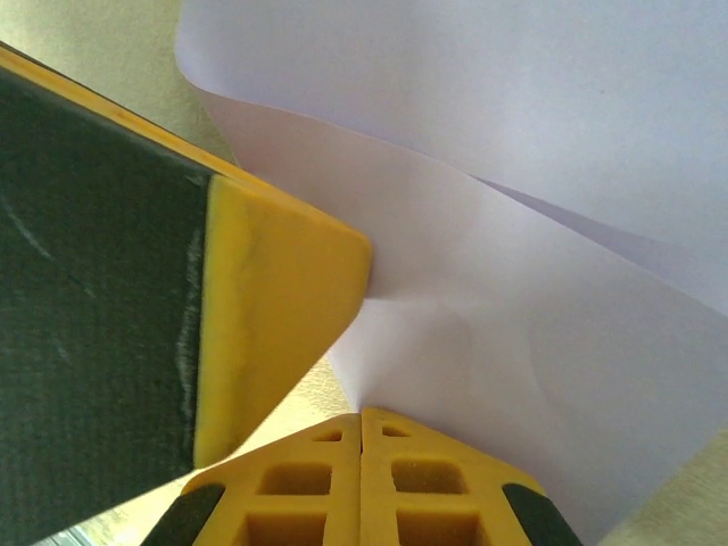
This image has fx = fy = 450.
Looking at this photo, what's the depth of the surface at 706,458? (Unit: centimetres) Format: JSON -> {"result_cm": 6.3}
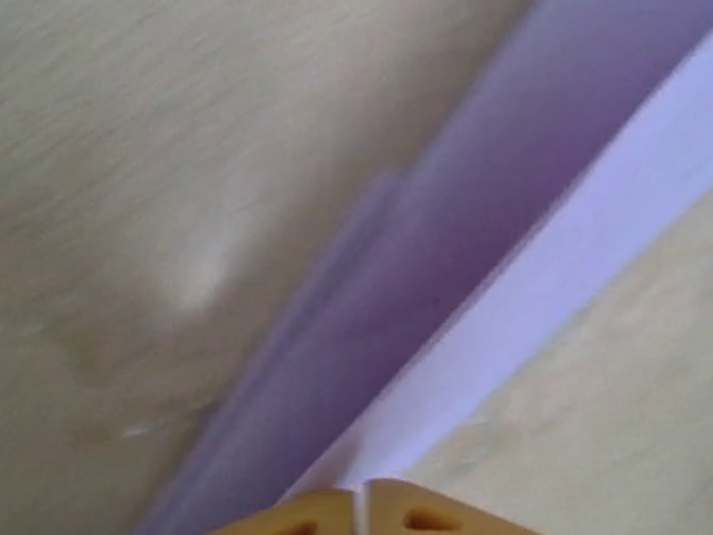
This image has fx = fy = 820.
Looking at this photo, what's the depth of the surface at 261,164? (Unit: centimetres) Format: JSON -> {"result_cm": 8.9}
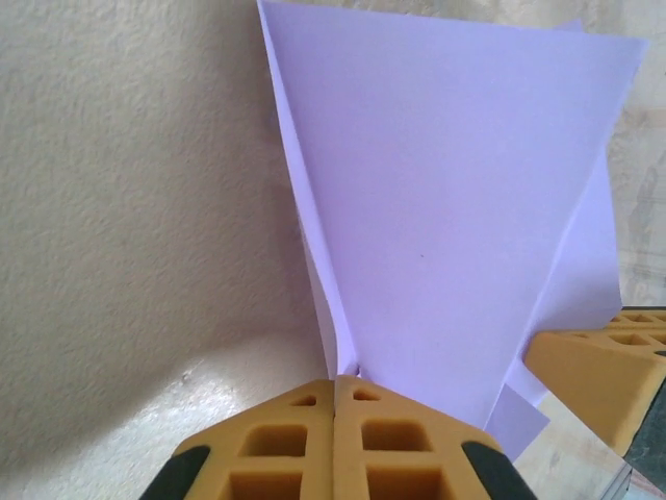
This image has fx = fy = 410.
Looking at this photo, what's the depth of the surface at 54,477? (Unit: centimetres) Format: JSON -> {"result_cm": 8.3}
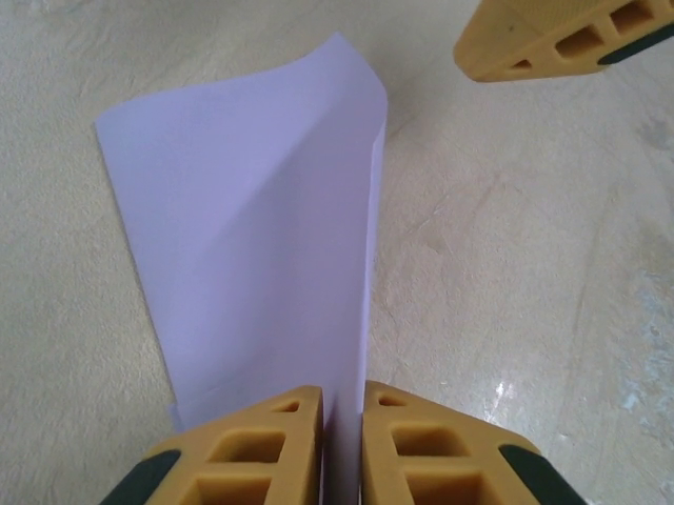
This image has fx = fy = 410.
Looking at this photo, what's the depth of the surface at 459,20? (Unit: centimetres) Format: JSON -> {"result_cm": 21.6}
